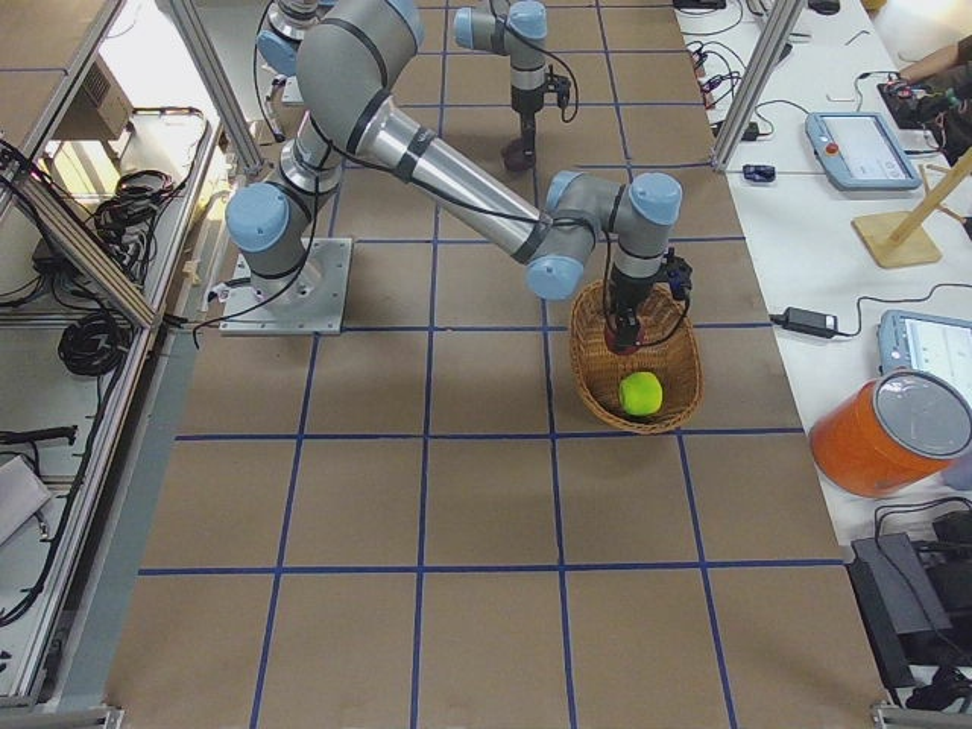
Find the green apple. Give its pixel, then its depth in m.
(641, 392), 1.005 m
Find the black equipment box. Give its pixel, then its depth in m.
(915, 599), 0.901 m
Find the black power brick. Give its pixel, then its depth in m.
(793, 318), 1.264 m
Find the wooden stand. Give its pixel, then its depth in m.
(895, 239), 1.369 m
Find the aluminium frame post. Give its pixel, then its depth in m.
(778, 32), 1.101 m
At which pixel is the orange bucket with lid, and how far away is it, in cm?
(895, 430), 92.2 cm
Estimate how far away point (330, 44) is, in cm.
70.1
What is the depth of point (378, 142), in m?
0.723
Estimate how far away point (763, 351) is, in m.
1.149
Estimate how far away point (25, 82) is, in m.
1.552
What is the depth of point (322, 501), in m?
1.006
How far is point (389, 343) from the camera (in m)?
1.167
